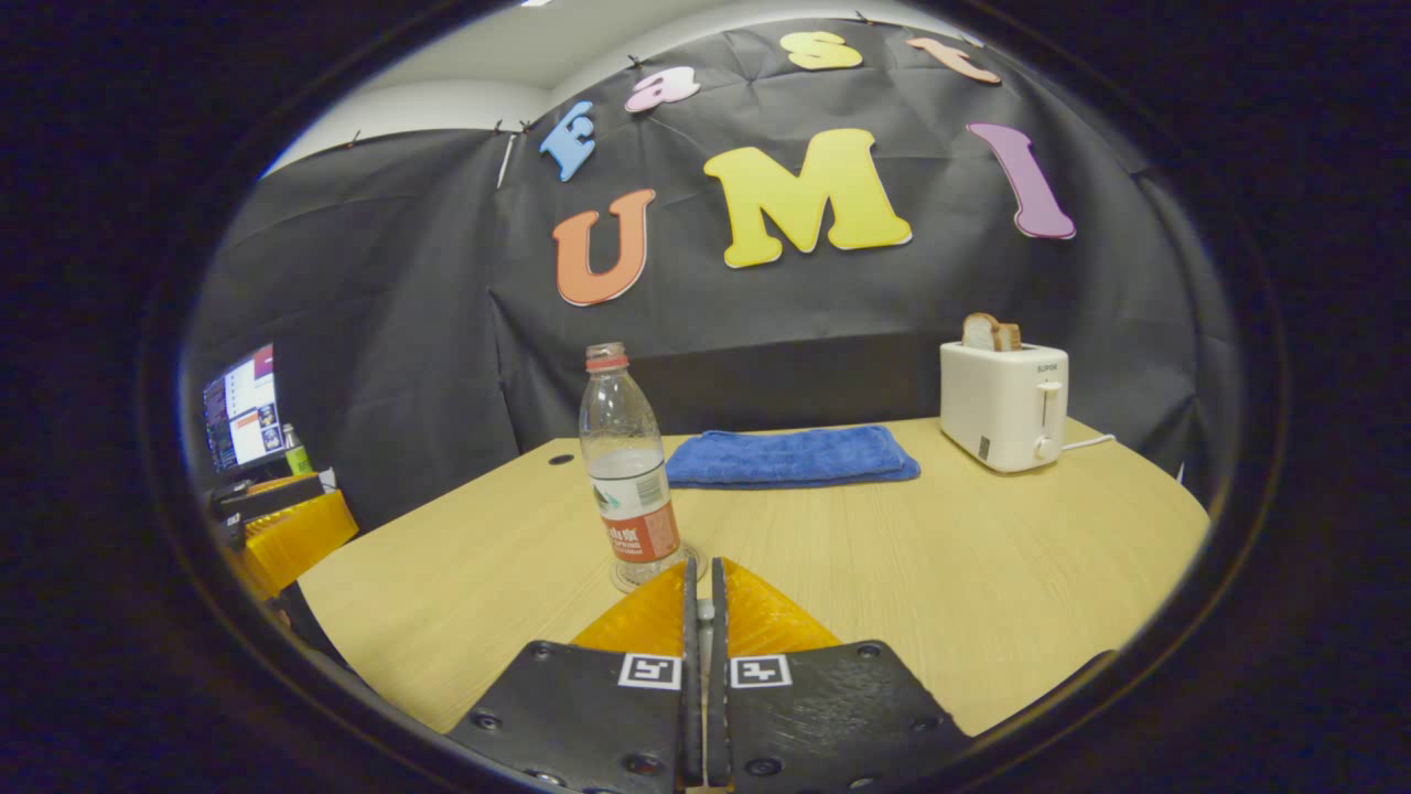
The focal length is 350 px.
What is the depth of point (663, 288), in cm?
68.8
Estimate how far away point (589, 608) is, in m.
0.251
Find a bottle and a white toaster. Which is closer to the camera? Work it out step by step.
Bottle: pixel (620, 433), depth ~ 25.0 cm
White toaster: pixel (1001, 387), depth ~ 30.5 cm
Comparison: 25.0 < 30.5
Answer: bottle
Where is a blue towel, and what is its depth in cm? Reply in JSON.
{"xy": [810, 459], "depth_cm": 46.9}
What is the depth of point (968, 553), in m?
0.229
